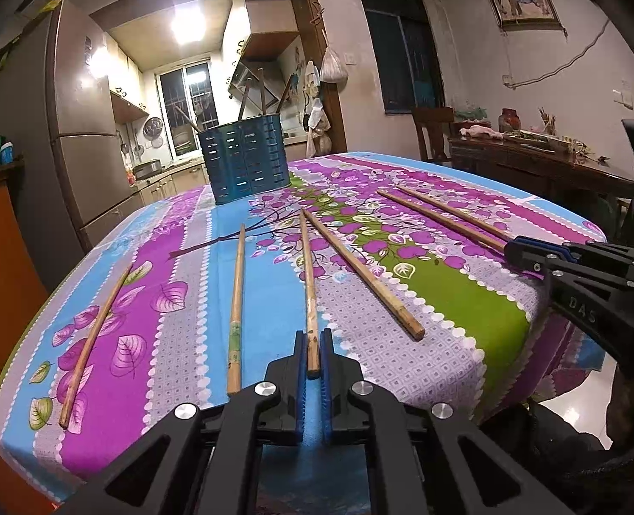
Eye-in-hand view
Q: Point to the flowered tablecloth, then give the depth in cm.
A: [474, 307], 14 cm
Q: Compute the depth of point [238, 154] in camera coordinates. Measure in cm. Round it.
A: 42 cm
